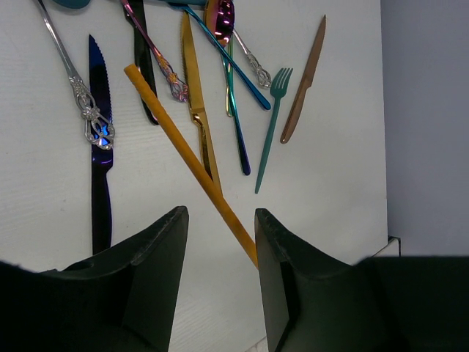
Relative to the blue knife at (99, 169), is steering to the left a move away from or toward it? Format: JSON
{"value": "toward"}
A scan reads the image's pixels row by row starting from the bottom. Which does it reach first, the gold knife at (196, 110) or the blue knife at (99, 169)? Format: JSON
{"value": "the blue knife"}
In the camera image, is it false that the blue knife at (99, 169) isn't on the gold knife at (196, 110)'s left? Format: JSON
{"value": "yes"}
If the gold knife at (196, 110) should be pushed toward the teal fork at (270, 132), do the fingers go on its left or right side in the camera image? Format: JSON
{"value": "left"}
